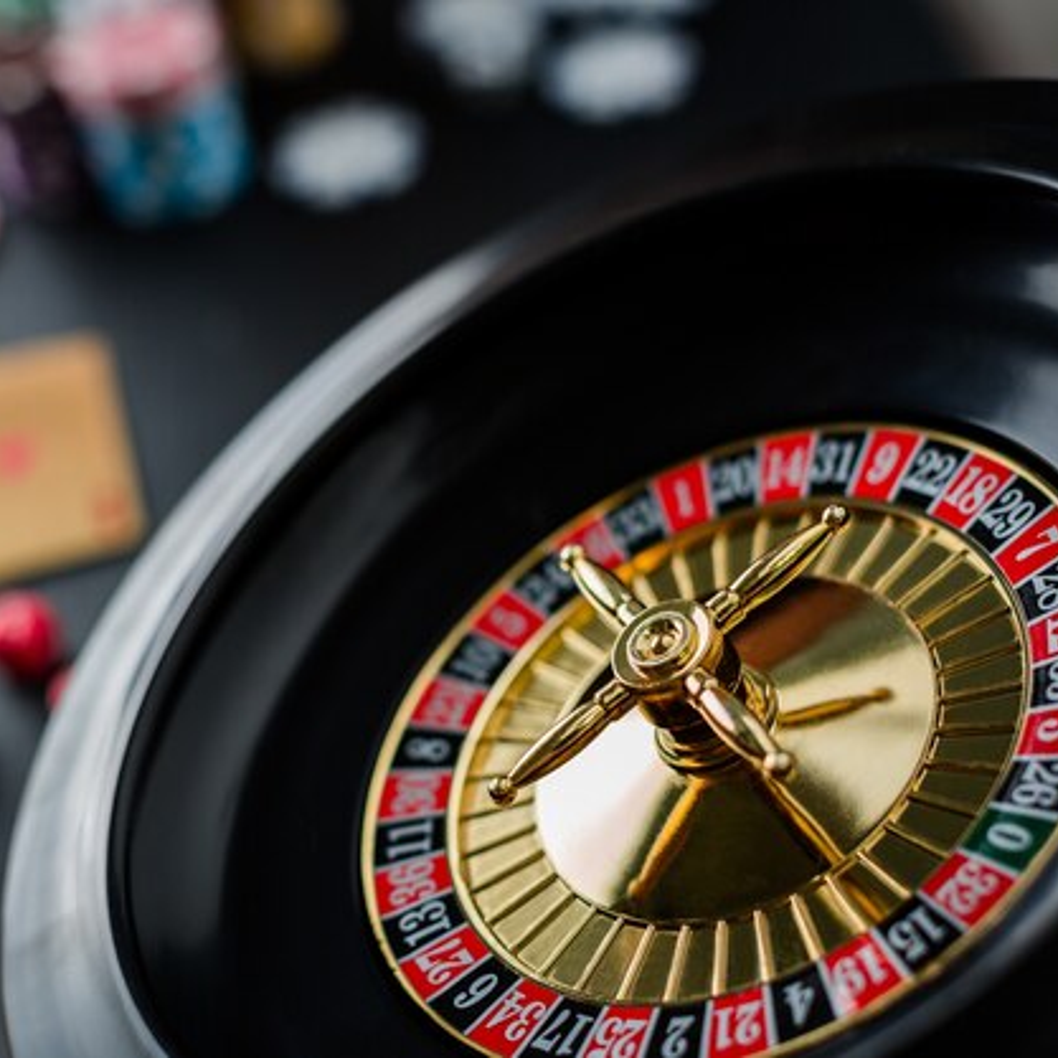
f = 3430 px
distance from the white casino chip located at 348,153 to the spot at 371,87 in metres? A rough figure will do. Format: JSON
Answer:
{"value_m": 0.03}
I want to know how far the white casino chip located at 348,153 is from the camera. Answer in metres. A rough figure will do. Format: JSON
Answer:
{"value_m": 0.86}
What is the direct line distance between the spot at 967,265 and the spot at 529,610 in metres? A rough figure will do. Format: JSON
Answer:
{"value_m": 0.10}
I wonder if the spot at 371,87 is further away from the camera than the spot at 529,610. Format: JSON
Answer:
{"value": true}
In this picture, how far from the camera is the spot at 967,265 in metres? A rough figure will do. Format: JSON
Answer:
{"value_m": 0.59}
